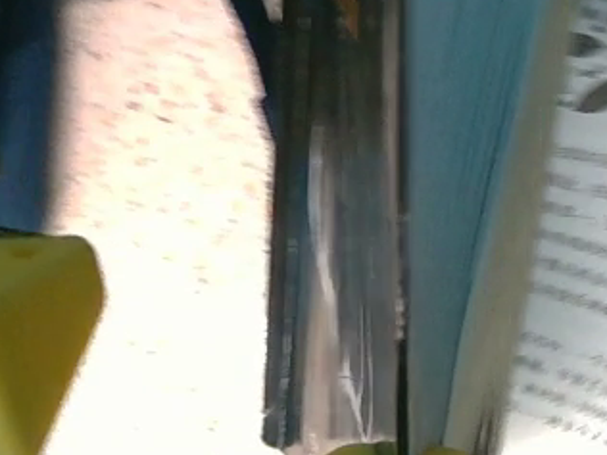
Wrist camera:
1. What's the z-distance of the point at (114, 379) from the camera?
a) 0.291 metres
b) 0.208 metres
a)
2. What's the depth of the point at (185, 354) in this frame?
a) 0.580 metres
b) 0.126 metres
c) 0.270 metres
c)
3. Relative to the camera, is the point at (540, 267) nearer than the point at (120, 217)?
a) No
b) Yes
b)
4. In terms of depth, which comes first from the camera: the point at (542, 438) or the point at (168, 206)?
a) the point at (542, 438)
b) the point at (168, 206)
a)
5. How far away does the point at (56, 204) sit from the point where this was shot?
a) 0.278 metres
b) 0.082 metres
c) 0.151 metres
a)
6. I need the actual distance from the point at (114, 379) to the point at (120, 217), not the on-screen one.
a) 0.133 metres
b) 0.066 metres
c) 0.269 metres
b)
